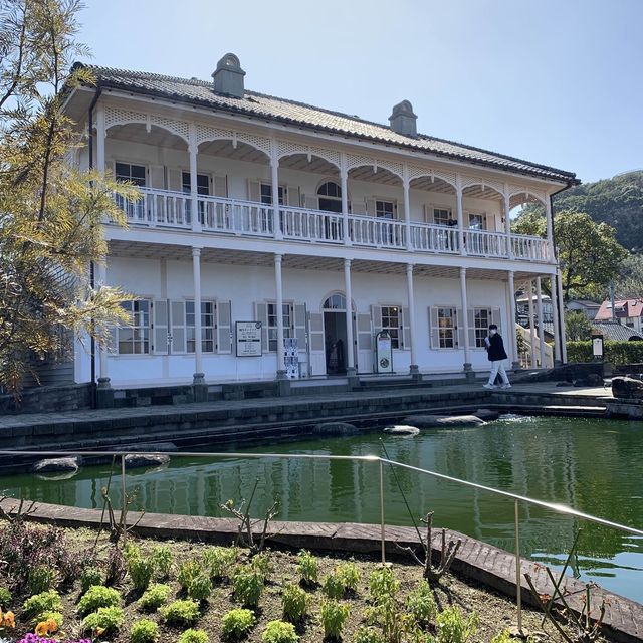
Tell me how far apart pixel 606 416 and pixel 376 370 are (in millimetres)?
7596

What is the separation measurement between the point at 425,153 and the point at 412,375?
21.8 ft

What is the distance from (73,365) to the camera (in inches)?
581

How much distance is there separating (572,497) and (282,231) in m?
11.4

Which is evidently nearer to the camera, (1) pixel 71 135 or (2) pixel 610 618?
(2) pixel 610 618

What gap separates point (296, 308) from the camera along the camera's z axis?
60.9 ft

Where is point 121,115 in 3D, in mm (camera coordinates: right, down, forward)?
(-4546, -4683, 14109)

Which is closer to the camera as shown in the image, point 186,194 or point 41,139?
point 41,139

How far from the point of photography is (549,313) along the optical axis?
48625mm

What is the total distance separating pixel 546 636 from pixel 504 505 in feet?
12.5

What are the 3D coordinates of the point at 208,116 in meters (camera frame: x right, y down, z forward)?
(-2.73, -4.96, 15.01)

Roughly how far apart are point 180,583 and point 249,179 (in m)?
15.2

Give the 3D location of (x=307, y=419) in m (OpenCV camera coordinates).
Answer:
(-0.28, 2.05, 12.99)

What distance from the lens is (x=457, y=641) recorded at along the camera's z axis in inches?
111

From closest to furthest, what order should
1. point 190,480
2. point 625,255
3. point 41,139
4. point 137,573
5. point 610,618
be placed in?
1. point 610,618
2. point 137,573
3. point 41,139
4. point 190,480
5. point 625,255

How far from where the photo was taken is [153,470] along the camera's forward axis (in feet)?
29.7

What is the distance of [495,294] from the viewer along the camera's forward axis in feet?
75.8

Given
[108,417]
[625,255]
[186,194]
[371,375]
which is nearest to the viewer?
[108,417]

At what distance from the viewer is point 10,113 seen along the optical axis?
4.56 meters

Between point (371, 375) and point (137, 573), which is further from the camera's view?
point (371, 375)

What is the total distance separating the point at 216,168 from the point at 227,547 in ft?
46.2

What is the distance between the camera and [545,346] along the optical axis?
80.8 feet

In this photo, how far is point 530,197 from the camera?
22609mm
